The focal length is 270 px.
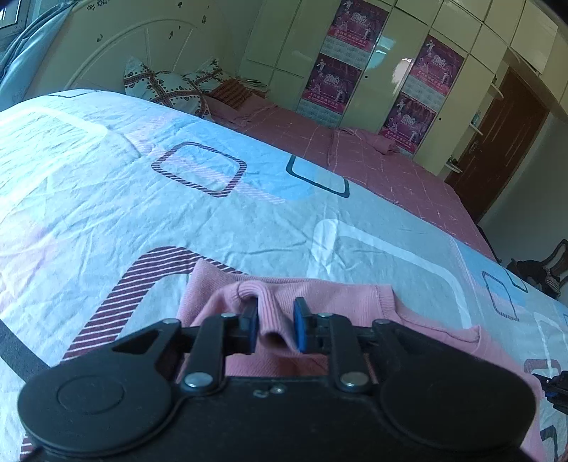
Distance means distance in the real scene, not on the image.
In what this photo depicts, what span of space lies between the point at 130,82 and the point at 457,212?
172.7 cm

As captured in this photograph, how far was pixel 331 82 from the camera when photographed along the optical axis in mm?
1907

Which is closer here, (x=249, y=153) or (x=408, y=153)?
(x=249, y=153)

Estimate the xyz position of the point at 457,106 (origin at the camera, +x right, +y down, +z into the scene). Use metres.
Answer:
(1.586, -1.196, 1.707)

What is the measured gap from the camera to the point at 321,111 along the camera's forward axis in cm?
207.8

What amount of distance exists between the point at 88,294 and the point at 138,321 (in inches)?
1.81

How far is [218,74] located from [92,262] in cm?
157.4

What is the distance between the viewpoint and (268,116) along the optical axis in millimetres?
1458

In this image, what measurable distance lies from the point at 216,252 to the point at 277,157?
23.4cm

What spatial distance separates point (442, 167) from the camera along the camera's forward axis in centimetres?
210.6

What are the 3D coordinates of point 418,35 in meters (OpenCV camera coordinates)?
(1.150, -1.679, 1.428)

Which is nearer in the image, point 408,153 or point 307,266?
point 307,266

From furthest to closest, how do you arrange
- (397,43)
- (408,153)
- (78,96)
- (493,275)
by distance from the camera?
1. (408,153)
2. (397,43)
3. (493,275)
4. (78,96)

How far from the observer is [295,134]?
1354 mm

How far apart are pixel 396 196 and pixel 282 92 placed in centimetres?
154.4

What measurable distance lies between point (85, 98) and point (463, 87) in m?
2.563

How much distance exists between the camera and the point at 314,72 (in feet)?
6.181

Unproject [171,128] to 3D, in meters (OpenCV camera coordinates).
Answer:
(-0.168, -0.179, 0.367)

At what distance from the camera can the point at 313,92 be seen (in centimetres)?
199.5

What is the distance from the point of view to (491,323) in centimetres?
29.8

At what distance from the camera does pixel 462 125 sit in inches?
70.70

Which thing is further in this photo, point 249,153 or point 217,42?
point 217,42

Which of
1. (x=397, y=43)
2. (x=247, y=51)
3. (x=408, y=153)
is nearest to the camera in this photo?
(x=397, y=43)
